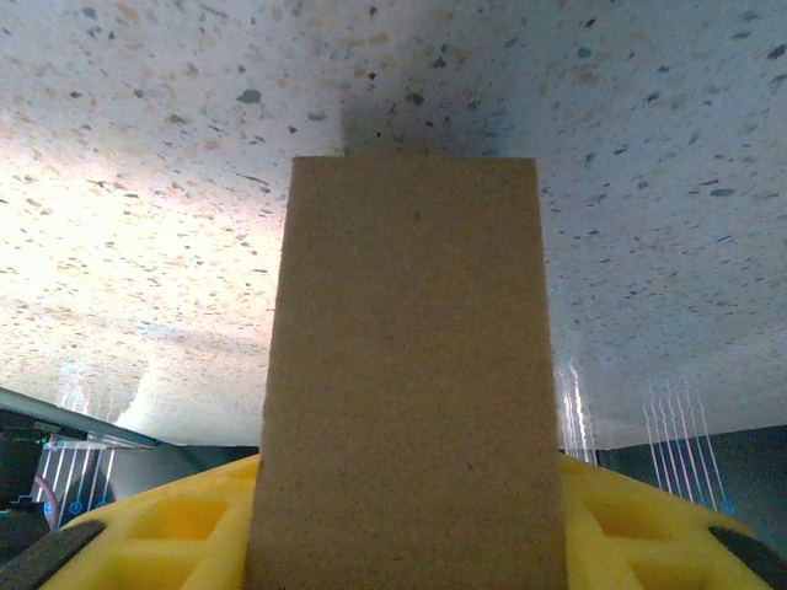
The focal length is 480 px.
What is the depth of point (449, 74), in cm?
7.8
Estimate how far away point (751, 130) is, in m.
0.091
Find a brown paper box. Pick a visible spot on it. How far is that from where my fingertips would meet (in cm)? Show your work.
Where the fingertips would meet: pixel (399, 470), depth ≈ 9.3 cm
Brown paper box: pixel (408, 473), depth ≈ 6.7 cm
Ahead = object depth - fingertip depth = 6.7 - 9.3 = -2.6 cm
Right of the fingertips ≈ 0.1 cm
Down from the fingertips ≈ -0.9 cm
Straight-line distance = sqrt(ahead^2 + right^2 + down^2) = sqrt((-2.6)^2 + 0.1^2 + (-0.9)^2) = 2.8 cm
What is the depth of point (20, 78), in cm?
7.9
